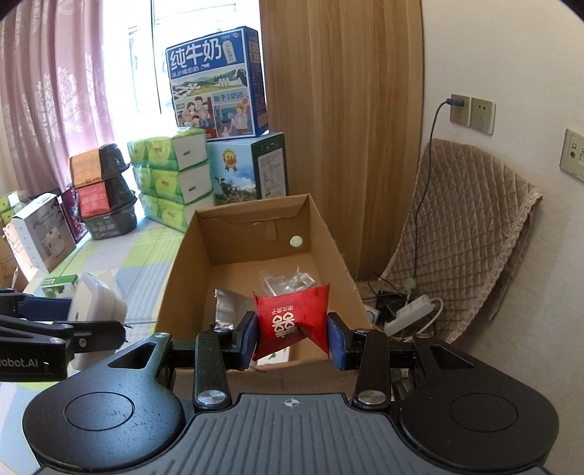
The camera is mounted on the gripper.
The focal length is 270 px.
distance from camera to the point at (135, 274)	53.8 centimeters
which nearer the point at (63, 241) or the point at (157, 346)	the point at (157, 346)
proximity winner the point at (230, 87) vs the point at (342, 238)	the point at (230, 87)
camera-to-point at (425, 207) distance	74.8 centimeters
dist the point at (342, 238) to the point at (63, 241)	92.3 centimeters
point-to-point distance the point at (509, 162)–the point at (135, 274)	89.4 centimeters
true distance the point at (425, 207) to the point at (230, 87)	63.2 centimeters
